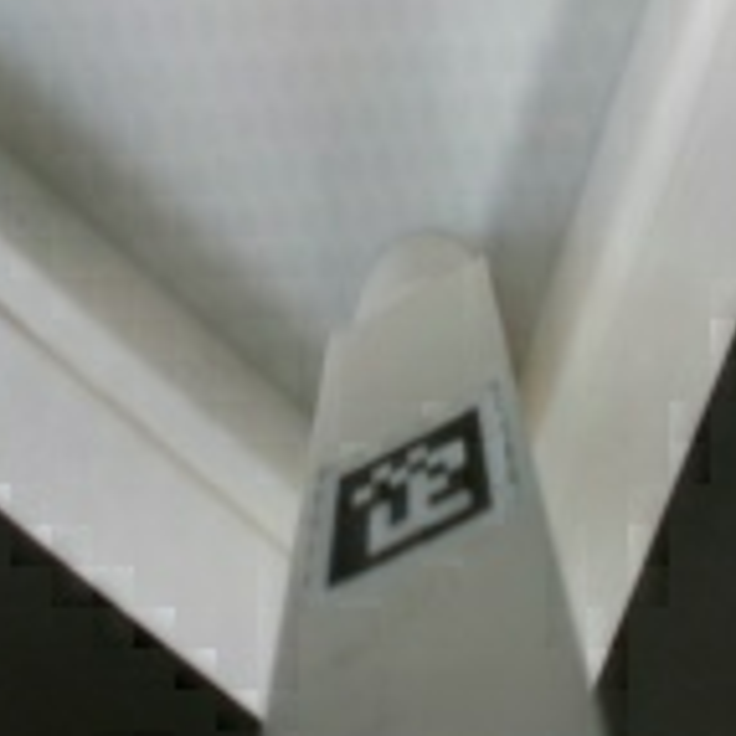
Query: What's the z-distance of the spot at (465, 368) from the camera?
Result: 4.9 inches
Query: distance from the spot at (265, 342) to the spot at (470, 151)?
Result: 2.1 inches
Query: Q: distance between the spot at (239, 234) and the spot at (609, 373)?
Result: 3.2 inches
